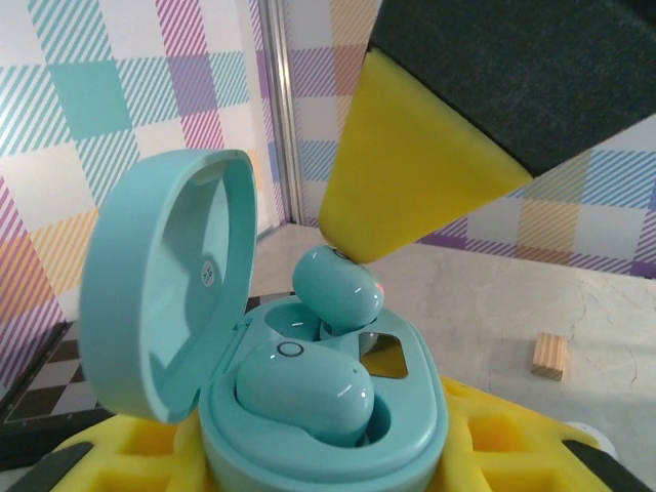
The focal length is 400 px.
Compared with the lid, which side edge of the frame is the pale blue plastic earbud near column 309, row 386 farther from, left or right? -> left
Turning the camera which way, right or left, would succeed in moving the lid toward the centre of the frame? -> left
